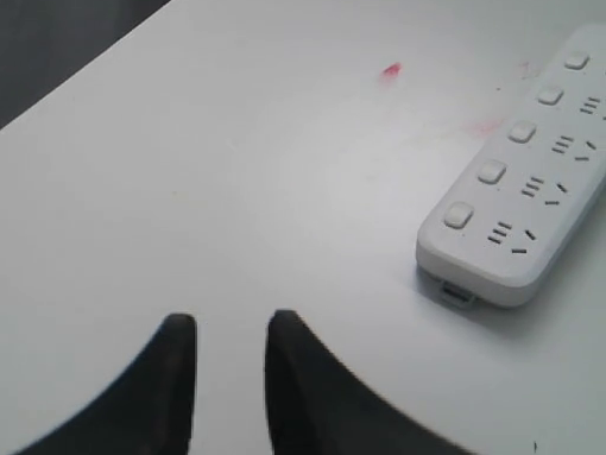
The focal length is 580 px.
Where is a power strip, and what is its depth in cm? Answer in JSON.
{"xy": [518, 201], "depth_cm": 35.9}
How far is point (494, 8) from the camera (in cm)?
54.9
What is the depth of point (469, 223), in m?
0.357
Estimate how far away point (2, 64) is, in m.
1.044
